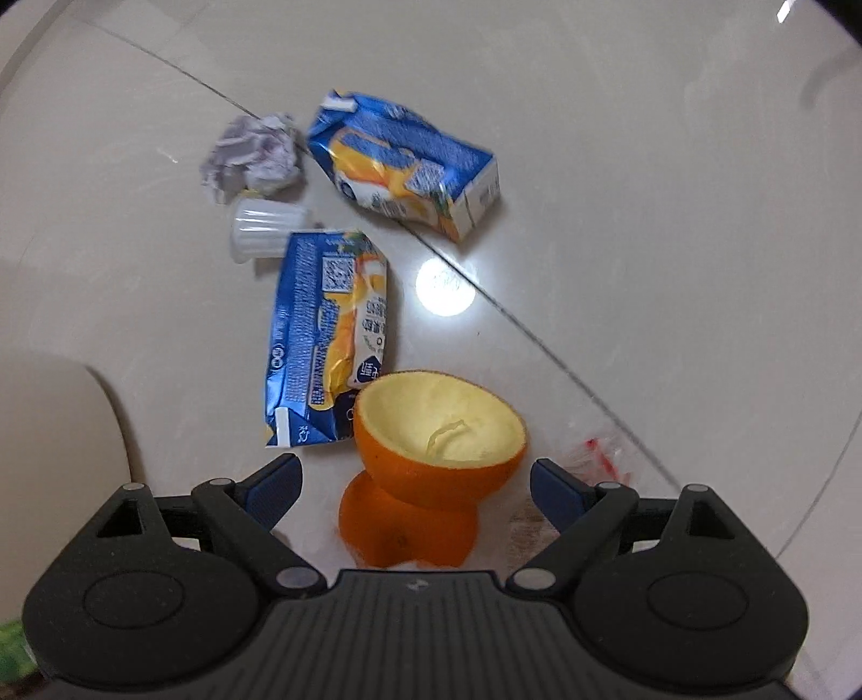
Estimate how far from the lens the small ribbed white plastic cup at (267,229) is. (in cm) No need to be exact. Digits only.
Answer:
20
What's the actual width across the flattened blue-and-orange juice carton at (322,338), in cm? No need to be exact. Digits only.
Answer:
6
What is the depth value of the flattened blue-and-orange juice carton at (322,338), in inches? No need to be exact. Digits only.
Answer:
7
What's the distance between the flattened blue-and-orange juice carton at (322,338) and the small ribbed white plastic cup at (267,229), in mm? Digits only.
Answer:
80
